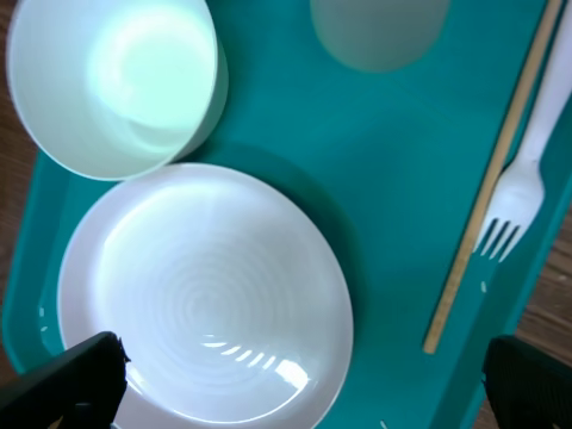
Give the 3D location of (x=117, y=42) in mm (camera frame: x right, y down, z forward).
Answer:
(-102, -104, 237)

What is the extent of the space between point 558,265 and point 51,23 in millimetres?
314

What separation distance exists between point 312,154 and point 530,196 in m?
0.121

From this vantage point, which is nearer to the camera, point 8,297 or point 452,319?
point 452,319

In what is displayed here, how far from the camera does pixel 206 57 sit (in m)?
0.229

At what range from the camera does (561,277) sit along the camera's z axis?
21.0 centimetres

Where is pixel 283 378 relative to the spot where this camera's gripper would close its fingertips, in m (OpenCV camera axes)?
(-0.006, 0.069, 0.150)

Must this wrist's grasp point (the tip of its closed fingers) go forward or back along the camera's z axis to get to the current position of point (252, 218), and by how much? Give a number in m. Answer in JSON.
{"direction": "forward", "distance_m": 0.139}

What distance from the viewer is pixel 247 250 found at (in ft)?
0.790

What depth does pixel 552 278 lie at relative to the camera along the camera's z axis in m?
0.212

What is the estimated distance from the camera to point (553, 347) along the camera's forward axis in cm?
21.5

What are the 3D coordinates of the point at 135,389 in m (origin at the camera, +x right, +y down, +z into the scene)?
(-0.101, 0.117, 0.264)

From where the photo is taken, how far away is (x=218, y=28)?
235 mm

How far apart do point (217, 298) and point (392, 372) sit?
11.8 cm

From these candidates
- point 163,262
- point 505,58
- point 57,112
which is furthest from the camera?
point 163,262

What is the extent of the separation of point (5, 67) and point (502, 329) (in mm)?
358

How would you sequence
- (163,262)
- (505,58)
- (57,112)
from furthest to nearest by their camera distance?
(163,262) > (57,112) > (505,58)

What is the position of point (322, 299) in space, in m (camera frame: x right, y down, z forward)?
(0.022, 0.051, 0.231)

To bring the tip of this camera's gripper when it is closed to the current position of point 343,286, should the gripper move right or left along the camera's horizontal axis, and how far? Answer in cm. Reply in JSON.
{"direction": "right", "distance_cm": 2.8}

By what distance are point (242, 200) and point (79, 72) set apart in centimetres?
12.5

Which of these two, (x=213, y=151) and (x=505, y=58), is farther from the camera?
(x=213, y=151)

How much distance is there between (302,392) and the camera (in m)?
0.241

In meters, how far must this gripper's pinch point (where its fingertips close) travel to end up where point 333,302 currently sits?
0.135

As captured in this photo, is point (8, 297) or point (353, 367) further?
point (8, 297)

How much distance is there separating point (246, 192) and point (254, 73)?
0.072 meters

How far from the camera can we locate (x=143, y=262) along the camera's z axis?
257mm

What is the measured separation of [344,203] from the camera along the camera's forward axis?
22.9 cm
